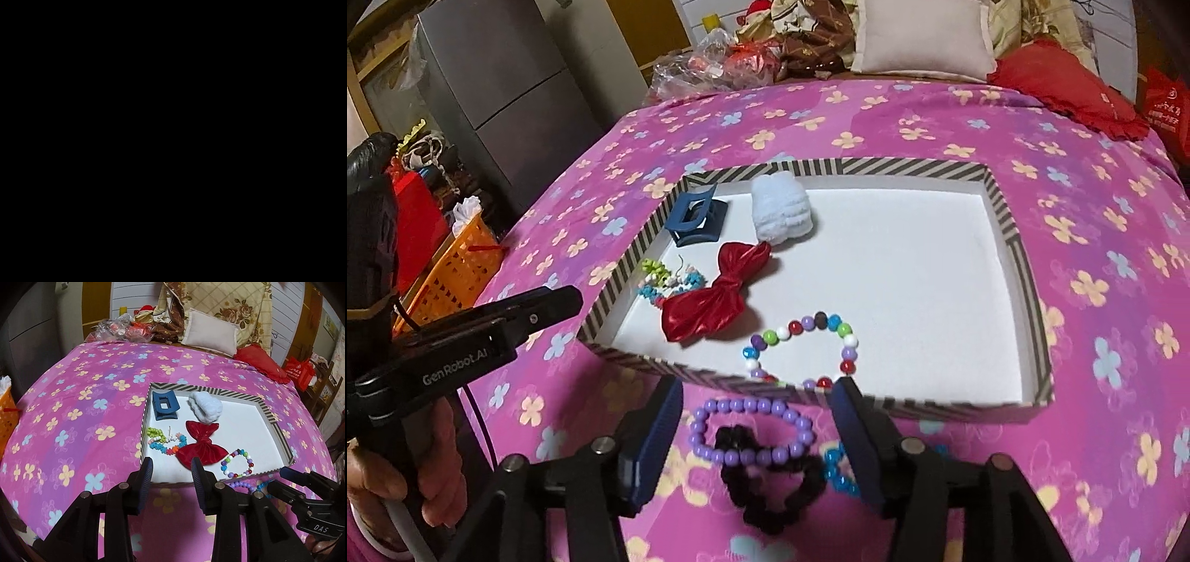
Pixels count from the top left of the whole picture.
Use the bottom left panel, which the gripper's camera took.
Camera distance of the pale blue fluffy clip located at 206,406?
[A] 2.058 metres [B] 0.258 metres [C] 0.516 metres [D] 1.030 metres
B
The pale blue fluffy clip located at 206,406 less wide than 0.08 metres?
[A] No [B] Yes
B
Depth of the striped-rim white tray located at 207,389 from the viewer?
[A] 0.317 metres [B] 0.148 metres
A
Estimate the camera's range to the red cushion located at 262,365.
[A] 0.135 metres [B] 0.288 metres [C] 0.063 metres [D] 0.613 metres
D
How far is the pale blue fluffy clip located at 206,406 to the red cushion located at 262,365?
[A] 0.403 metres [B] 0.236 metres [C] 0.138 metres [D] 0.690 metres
D
